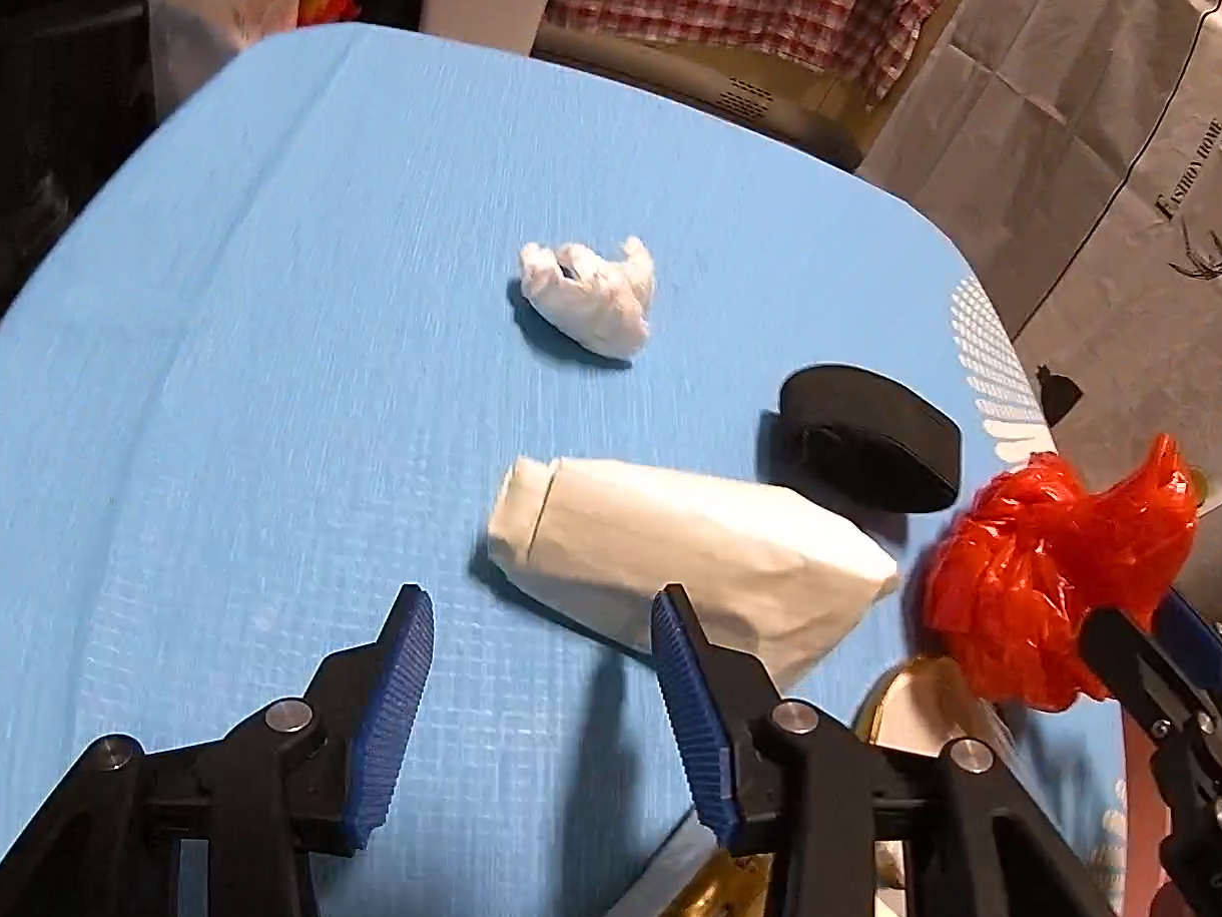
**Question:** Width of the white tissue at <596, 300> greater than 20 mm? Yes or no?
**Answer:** yes

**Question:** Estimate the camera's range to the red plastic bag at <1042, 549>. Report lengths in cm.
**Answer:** 13.3 cm

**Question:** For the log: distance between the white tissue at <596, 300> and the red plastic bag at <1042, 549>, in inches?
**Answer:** 6.0 in

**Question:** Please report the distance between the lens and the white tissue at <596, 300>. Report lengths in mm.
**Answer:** 171 mm

